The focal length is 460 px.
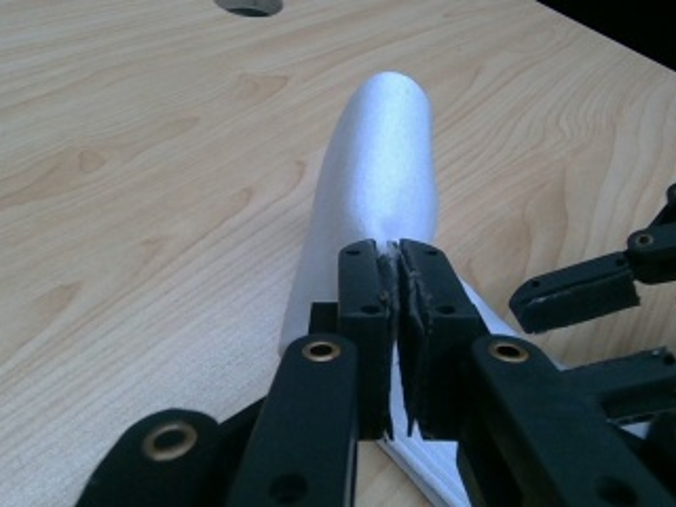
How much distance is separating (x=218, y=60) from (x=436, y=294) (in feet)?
0.824

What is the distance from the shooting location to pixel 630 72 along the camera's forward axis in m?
0.366

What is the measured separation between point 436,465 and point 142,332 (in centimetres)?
11.0

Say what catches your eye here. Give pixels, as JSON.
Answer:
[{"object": "sock", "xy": [381, 180]}]

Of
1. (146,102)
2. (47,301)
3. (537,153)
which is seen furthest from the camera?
(537,153)

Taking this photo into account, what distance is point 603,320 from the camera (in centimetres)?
20.3

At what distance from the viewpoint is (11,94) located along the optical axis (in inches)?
9.08

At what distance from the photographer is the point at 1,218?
0.185 metres

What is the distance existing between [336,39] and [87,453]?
28.8 cm

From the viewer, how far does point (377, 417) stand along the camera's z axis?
78 mm

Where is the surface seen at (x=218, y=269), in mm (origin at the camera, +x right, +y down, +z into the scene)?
(-48, 6, 187)

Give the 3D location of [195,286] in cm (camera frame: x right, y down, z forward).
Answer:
(-5.6, 1.3, 18.0)

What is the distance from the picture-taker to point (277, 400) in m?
0.060

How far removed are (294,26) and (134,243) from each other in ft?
0.696

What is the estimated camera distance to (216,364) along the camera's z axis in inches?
6.39

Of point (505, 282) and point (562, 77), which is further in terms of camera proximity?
point (562, 77)

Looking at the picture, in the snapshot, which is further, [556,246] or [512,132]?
[512,132]

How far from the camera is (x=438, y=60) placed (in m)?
0.324
